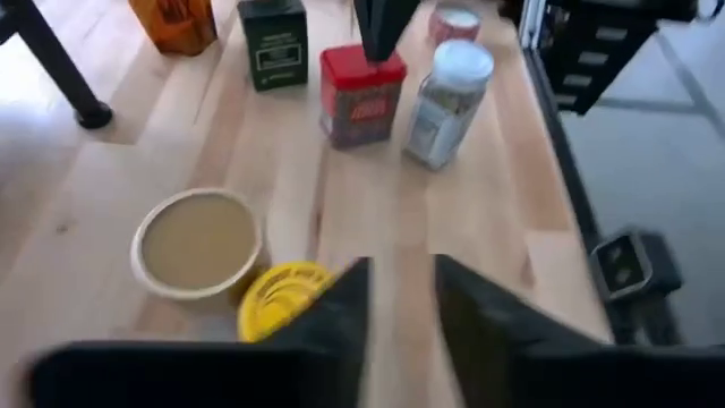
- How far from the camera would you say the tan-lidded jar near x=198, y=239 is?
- 17 cm
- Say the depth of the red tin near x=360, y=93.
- 30 cm
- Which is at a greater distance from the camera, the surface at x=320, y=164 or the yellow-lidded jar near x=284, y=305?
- the surface at x=320, y=164
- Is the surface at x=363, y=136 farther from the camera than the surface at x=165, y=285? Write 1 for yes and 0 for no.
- 1
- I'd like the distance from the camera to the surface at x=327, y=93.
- 31 cm
